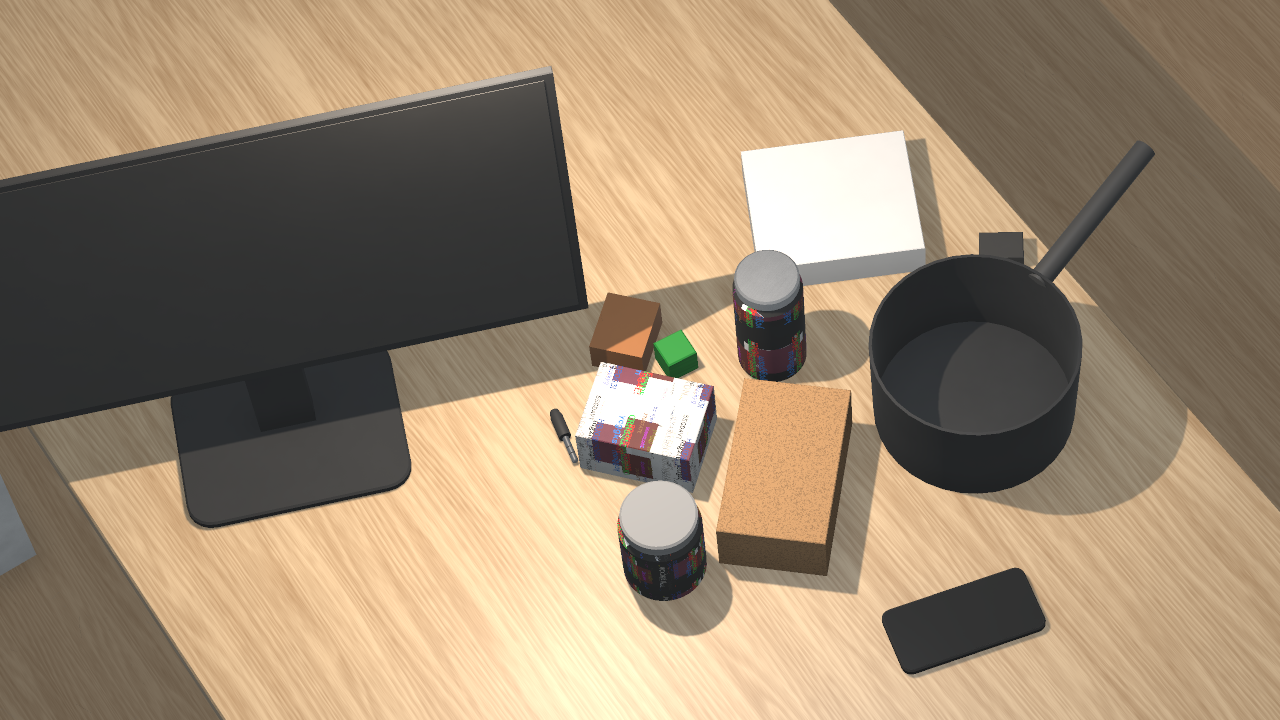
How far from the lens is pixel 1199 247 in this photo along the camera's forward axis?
4.585 m

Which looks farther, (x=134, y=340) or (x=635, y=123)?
(x=635, y=123)

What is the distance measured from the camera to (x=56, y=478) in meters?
4.521

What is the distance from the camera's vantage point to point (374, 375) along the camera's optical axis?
136.88 inches

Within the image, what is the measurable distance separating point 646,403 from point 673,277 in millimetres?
194

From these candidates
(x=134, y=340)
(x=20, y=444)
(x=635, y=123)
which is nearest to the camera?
(x=134, y=340)

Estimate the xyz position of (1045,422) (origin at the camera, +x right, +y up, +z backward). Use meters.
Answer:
(0.377, -0.058, -3.296)

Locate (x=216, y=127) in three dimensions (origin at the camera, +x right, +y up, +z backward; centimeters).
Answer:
(-43.7, 24.0, -366.0)

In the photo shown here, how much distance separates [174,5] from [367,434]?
0.587m

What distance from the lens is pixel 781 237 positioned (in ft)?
11.455

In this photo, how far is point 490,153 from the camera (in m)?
3.126

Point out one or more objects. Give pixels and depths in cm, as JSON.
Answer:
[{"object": "monitor", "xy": [286, 282], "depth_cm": 322.9}, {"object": "cube", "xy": [675, 355], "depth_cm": 344.0}]

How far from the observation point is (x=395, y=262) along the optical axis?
10.623 feet

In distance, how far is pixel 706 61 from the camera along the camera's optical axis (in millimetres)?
3661

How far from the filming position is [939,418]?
341.4cm

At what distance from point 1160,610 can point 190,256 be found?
951 millimetres

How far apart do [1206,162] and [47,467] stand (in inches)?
61.27

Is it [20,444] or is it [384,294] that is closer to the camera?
[384,294]
